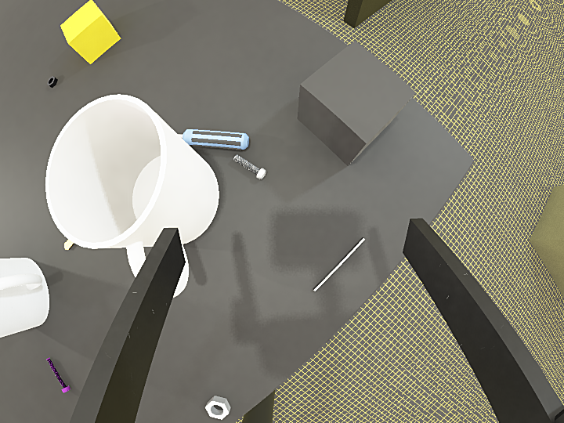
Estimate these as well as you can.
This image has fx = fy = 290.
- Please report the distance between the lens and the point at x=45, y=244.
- It's roughly 9.4 in from the lens.
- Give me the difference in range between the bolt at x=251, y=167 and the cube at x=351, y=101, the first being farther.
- by 2.1 in
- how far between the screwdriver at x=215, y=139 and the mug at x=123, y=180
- Looks like 3.4 in.
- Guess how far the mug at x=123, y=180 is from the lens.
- Estimated at 8.6 in.
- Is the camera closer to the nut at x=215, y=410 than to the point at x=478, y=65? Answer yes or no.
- yes
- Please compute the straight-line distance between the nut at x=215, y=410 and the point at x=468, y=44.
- Looks like 67.6 in.
